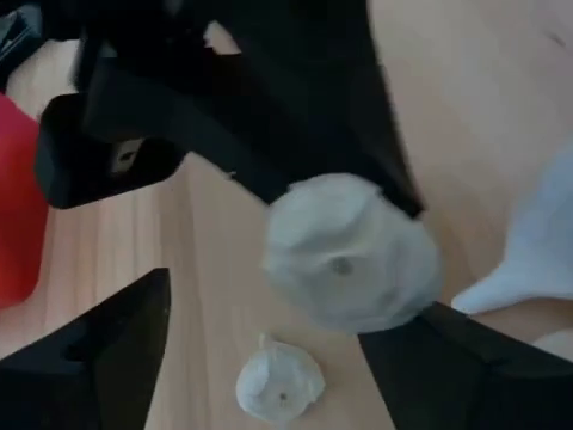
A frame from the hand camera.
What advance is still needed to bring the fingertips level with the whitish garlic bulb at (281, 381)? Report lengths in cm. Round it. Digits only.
3

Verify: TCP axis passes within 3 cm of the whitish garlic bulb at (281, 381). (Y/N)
N.

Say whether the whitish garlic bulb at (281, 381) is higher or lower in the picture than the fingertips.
Lower.

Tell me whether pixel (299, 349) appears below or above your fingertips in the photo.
Below.

